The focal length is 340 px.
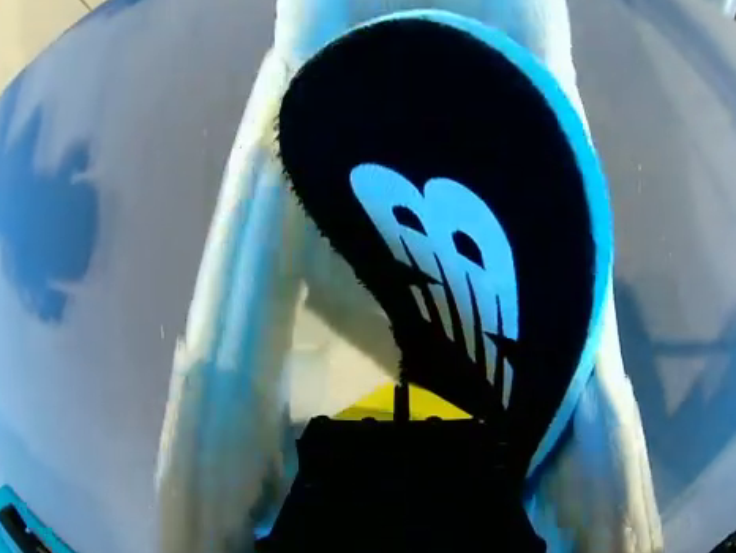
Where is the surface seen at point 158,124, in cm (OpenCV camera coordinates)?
(-13.0, -8.9, 15.8)

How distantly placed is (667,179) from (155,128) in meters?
0.303

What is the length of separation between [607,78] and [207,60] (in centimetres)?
24.6

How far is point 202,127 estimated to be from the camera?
154 mm

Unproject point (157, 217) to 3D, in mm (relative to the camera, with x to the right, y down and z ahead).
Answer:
(-115, -30, 152)

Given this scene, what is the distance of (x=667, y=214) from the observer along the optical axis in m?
0.125

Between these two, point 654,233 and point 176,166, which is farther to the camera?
point 176,166

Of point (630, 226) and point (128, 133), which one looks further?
point (128, 133)

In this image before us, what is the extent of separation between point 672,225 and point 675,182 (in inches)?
1.12

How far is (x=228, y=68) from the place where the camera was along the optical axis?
0.513 feet

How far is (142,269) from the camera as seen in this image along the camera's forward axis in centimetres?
15.1

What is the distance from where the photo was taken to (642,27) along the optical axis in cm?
13.3

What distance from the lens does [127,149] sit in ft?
0.525

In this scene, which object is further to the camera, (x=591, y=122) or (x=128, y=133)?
(x=128, y=133)

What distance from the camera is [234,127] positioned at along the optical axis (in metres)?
0.152

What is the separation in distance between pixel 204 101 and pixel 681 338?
0.980ft

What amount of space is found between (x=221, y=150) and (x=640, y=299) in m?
0.224

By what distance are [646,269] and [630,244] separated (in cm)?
1.7

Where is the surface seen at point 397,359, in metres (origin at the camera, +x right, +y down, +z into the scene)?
(0.011, 0.034, 0.133)

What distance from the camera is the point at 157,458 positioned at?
14.4 cm

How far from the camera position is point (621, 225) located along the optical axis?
12.8 cm
